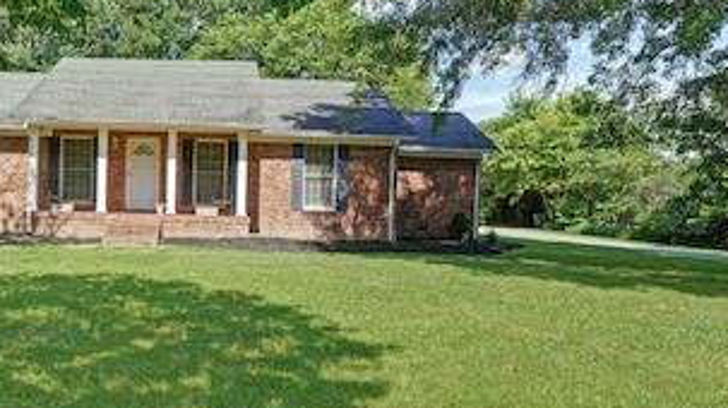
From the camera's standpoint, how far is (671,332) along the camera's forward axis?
8.37m

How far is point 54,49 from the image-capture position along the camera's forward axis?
30040 mm

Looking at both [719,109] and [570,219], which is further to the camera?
[570,219]

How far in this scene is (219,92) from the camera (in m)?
18.1

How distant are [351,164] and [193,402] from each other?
44.6 ft

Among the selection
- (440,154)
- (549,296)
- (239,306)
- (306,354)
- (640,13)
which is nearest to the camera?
(306,354)

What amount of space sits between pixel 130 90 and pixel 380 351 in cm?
1371

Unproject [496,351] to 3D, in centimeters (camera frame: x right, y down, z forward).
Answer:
(116, 139, 675)

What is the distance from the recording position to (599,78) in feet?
51.1

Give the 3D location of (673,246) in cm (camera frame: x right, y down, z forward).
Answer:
(1093, 161, 2821)

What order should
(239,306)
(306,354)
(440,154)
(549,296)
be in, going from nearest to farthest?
(306,354)
(239,306)
(549,296)
(440,154)

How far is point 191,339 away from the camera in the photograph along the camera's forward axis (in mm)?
6409

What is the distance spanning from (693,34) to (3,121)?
1435 cm

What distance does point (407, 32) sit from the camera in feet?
45.7

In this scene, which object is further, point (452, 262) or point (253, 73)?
point (253, 73)

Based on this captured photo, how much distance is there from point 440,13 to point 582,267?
5.90 m

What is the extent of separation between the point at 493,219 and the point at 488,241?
60.5 feet

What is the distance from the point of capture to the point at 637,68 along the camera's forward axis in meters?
15.4

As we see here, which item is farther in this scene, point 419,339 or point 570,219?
point 570,219

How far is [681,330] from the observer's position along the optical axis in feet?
28.1

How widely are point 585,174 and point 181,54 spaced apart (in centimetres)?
2091

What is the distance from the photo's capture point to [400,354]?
21.1ft

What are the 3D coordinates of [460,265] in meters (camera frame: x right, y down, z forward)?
(1.72, 1.21, 13.99)
